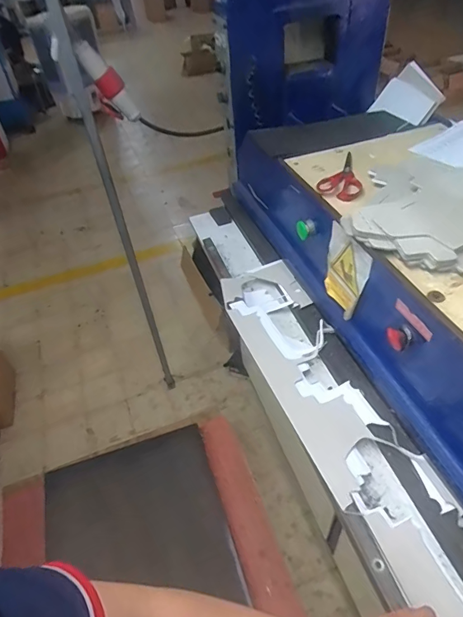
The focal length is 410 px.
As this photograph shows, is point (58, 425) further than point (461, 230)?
Yes

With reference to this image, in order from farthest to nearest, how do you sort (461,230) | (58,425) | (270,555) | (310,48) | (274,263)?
1. (58,425)
2. (270,555)
3. (310,48)
4. (274,263)
5. (461,230)

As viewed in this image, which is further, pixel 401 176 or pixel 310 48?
pixel 310 48

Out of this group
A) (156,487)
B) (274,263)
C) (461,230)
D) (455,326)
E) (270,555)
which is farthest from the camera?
(156,487)

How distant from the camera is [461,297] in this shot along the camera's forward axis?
0.59 meters

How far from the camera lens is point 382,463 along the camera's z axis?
69.1 cm

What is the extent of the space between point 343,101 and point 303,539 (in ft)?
4.91

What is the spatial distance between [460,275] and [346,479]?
1.185 ft

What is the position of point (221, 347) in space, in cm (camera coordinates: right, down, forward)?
(-4.9, 19.7, 205.0)

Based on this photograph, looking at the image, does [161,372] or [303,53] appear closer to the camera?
[303,53]

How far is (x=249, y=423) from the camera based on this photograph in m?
1.84

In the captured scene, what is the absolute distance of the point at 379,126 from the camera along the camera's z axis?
3.710 feet

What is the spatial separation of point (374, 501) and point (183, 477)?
1077 millimetres

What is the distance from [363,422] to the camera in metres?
0.72

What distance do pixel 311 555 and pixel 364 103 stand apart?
5.064 ft

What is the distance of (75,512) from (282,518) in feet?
2.55

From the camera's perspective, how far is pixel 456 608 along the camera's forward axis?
20.71 inches

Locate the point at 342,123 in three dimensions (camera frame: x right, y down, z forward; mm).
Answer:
(300, -499, 1111)

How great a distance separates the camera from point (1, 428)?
5.941 feet

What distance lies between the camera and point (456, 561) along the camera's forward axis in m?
0.58

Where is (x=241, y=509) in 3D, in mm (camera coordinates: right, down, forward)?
(36, 735, 1499)

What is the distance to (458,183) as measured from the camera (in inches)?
28.96

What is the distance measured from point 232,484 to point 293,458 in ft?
0.99
